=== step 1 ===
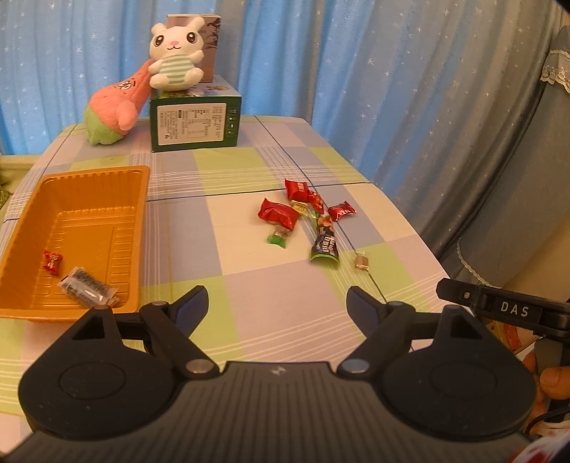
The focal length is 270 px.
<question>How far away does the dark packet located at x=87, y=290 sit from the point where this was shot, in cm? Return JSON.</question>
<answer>{"answer_cm": 25.8}</answer>
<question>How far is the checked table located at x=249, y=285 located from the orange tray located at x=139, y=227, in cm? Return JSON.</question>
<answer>{"answer_cm": 16.4}</answer>
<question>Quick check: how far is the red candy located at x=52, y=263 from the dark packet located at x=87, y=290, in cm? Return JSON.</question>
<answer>{"answer_cm": 8.9}</answer>
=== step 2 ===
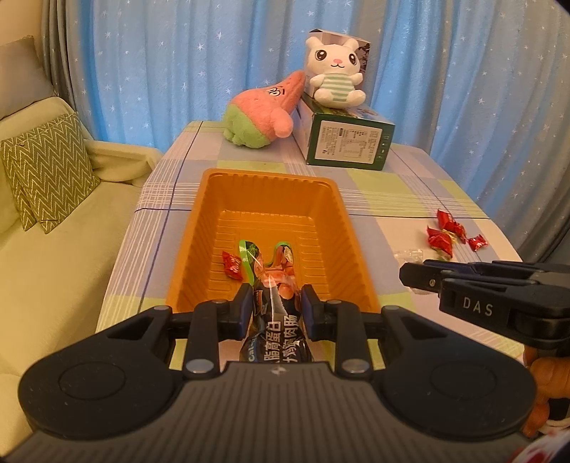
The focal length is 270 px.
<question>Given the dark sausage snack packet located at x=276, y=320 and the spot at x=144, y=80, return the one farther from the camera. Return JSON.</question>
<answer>{"answer": "spot at x=144, y=80"}</answer>
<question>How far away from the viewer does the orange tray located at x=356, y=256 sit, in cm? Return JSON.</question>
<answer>{"answer_cm": 31.3}</answer>
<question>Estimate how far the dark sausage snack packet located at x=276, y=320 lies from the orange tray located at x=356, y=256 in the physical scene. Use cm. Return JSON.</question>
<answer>{"answer_cm": 20.2}</answer>
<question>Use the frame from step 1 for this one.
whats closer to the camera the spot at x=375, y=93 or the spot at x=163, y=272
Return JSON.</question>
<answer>{"answer": "spot at x=163, y=272"}</answer>
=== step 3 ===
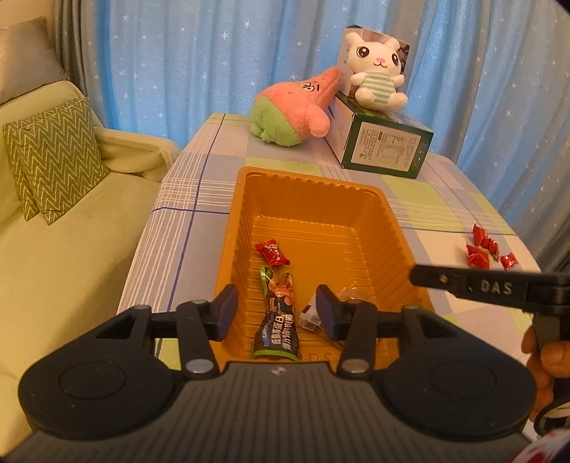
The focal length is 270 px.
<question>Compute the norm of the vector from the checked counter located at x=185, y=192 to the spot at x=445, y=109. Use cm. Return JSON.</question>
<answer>{"answer_cm": 87.0}</answer>
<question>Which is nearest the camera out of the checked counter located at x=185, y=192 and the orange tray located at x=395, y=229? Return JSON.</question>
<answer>{"answer": "orange tray"}</answer>
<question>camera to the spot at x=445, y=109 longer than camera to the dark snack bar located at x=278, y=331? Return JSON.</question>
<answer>{"answer": true}</answer>
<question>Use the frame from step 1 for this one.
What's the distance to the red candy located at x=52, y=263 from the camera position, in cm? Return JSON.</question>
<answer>{"answer_cm": 27.2}</answer>
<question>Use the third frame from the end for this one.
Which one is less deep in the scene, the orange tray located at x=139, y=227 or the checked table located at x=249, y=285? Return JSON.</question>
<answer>{"answer": "orange tray"}</answer>
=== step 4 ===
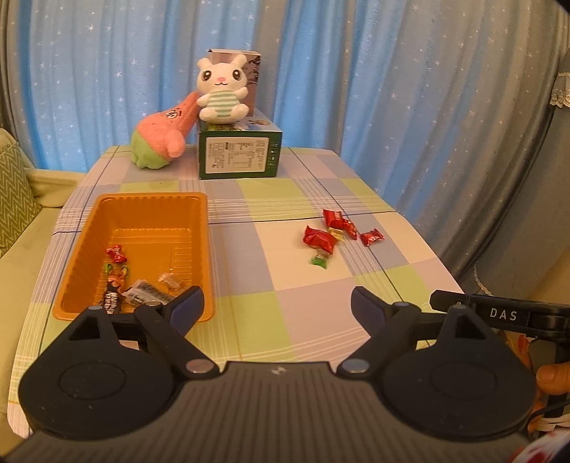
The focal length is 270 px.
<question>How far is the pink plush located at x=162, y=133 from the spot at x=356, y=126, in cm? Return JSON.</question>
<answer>{"answer_cm": 71.7}</answer>
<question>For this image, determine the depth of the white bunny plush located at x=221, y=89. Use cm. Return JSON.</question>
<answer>{"answer_cm": 56.7}</answer>
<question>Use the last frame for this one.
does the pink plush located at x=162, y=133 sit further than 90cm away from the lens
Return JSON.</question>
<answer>{"answer": false}</answer>
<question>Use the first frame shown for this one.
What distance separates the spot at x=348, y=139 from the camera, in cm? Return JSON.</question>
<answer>{"answer_cm": 98.2}</answer>
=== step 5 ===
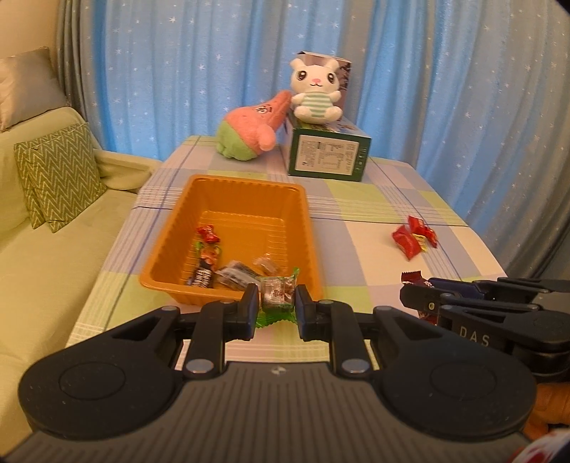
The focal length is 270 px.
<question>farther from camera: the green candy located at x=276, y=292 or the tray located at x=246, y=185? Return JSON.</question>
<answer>{"answer": "tray"}</answer>
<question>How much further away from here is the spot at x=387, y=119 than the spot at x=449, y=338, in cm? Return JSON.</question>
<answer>{"answer_cm": 85.4}</answer>
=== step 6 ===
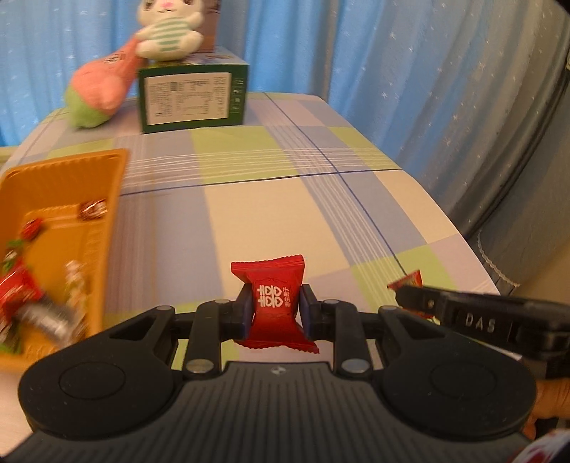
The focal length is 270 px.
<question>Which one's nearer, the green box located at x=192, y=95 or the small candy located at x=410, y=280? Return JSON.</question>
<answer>{"answer": "small candy"}</answer>
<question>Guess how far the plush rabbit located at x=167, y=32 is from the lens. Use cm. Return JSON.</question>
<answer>{"answer_cm": 34.8}</answer>
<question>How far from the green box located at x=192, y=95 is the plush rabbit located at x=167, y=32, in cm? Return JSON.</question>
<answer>{"answer_cm": 13.7}</answer>
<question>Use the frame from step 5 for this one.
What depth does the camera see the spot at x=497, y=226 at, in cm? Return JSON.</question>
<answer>{"answer_cm": 98.4}</answer>
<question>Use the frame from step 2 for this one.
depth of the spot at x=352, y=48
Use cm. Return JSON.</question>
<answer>{"answer_cm": 51.9}</answer>
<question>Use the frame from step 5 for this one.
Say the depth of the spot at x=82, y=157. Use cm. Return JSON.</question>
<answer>{"answer_cm": 93.7}</answer>
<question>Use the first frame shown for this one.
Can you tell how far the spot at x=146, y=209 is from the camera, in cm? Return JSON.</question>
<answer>{"answer_cm": 41.6}</answer>
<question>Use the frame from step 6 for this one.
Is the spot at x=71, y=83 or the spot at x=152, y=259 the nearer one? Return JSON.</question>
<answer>{"answer": "spot at x=152, y=259"}</answer>
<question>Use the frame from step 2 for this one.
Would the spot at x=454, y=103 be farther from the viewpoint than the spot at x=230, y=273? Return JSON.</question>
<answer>{"answer": true}</answer>
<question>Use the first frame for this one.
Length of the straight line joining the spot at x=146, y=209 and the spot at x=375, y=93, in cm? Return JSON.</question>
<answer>{"answer_cm": 83.9}</answer>
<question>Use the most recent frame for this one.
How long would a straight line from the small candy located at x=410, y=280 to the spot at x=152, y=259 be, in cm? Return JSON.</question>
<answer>{"answer_cm": 26.0}</answer>
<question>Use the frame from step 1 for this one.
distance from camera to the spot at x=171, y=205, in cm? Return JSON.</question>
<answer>{"answer_cm": 43.5}</answer>
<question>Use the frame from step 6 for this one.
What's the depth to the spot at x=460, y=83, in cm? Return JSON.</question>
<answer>{"answer_cm": 71.7}</answer>
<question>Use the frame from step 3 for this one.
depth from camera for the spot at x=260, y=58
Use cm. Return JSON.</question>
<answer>{"answer_cm": 75.3}</answer>
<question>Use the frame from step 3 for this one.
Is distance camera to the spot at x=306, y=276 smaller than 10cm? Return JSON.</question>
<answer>{"answer": false}</answer>
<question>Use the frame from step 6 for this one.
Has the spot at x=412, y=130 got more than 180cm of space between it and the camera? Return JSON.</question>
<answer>{"answer": false}</answer>
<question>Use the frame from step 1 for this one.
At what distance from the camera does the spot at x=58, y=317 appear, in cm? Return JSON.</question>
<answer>{"answer_cm": 18.8}</answer>
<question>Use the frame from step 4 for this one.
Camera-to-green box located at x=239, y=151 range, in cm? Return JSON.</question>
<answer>{"answer_cm": 63.3}</answer>
